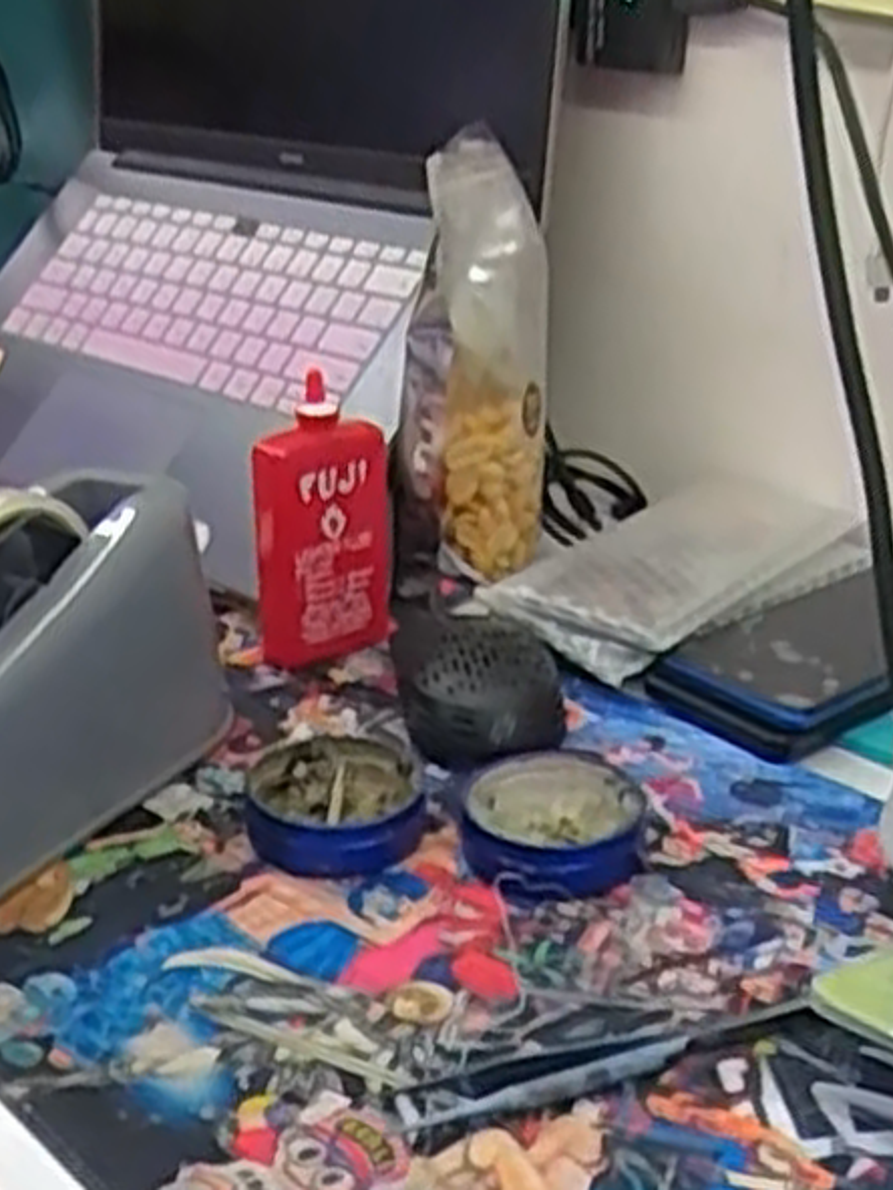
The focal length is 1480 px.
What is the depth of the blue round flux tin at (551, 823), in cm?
50.1
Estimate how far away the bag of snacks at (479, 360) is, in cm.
67.8
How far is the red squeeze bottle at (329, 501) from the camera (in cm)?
63.0
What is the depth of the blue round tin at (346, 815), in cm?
51.3
